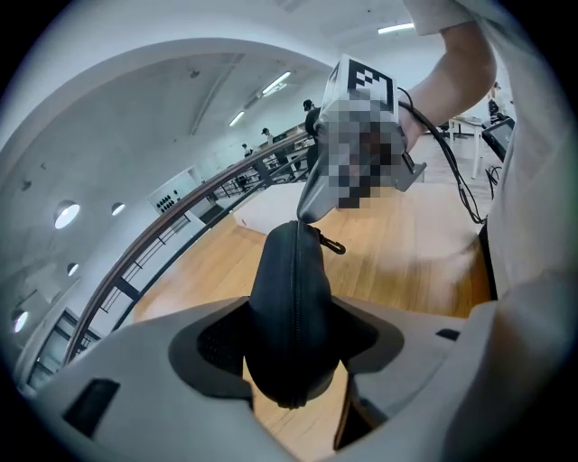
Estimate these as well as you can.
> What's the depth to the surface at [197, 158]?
Approximately 4.309 metres.
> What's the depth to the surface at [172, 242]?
Approximately 3.969 metres.
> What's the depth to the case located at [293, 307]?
Approximately 0.080 metres.
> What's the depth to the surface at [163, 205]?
Approximately 4.131 metres.
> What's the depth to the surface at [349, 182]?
Approximately 0.121 metres.
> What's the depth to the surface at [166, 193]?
Approximately 4.080 metres.
